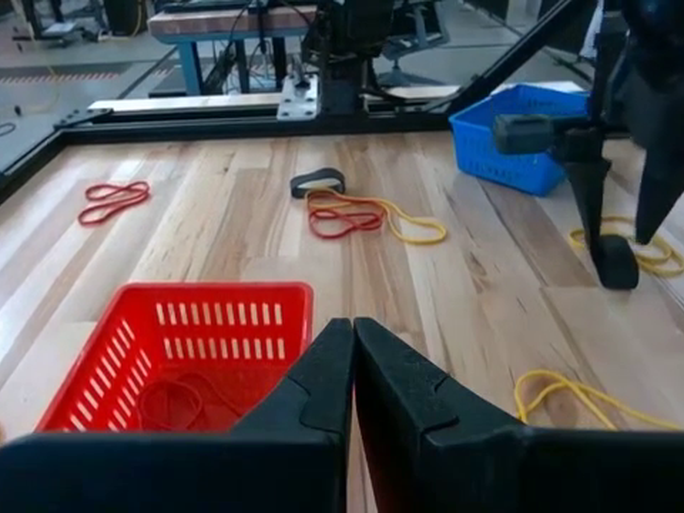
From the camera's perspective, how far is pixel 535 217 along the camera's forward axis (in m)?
0.422

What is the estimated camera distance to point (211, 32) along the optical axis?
144.6 centimetres

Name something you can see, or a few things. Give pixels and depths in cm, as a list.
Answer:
- red basket (193, 358): 28.0 cm

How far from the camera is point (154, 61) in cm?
415.2

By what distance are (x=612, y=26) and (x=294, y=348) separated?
0.278 metres

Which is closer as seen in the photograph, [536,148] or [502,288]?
[536,148]

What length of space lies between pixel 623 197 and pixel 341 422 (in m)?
0.474

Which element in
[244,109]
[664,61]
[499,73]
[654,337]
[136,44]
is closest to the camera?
[664,61]

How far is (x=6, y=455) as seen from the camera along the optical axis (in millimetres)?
33

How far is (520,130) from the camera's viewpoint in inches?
12.37

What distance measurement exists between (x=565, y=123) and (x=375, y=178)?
20.5 centimetres

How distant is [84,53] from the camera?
456.5 centimetres

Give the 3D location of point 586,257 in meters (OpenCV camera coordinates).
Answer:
(0.190, 0.001, 0.371)

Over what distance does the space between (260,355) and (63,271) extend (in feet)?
0.676

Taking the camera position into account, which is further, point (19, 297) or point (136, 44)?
point (136, 44)

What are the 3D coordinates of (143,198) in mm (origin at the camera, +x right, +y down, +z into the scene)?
(-204, -59, 461)

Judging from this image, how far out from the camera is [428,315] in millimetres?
321

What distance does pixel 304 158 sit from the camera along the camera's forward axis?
1.749 feet
